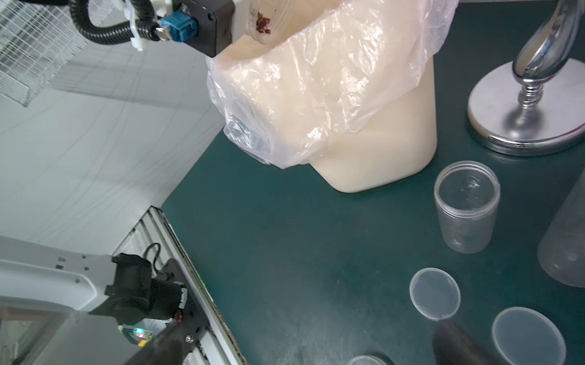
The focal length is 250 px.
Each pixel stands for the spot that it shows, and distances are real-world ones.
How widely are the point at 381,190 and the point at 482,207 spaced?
0.185 m

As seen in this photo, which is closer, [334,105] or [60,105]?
[334,105]

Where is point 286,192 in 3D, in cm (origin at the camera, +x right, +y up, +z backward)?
(-1.0, -1.8, -50.4)

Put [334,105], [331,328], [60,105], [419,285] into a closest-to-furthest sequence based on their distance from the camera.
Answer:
[334,105], [419,285], [331,328], [60,105]

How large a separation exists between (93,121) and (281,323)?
0.562 meters

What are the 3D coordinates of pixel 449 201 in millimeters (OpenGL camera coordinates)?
(163, -18, -252)

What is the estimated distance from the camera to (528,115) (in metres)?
0.317

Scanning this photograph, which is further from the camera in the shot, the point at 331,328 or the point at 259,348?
the point at 259,348

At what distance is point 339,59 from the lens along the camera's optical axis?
0.202 meters

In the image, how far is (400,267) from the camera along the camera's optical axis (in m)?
0.332

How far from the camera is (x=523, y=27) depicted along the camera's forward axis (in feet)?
1.340

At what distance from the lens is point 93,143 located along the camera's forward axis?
59.2 cm

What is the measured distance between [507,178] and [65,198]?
2.749 ft

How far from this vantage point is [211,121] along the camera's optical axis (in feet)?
2.480

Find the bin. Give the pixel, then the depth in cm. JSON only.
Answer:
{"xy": [387, 156], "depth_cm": 33.2}

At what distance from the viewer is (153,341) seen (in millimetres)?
84

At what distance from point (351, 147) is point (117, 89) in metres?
0.556

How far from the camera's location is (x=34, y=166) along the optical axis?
1.800ft
